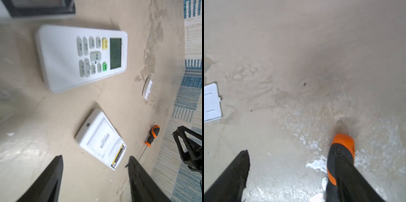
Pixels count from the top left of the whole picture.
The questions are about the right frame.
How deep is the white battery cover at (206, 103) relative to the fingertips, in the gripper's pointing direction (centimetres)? ~10.8 centimetres
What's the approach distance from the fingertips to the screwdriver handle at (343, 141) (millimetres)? ~38 millimetres
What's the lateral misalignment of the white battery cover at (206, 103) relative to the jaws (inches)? 4.8 inches left
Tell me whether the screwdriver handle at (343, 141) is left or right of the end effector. Right
